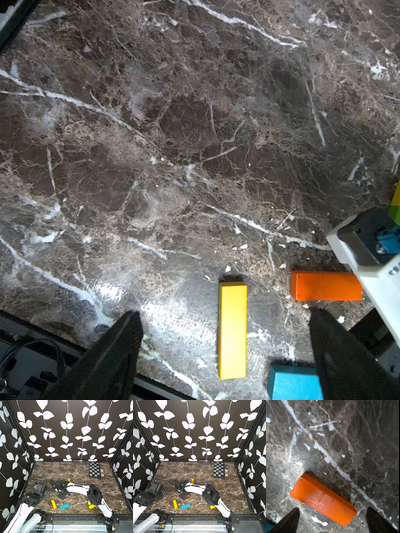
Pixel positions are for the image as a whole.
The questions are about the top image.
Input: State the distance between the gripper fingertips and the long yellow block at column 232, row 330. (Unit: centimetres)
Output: around 17.9 cm
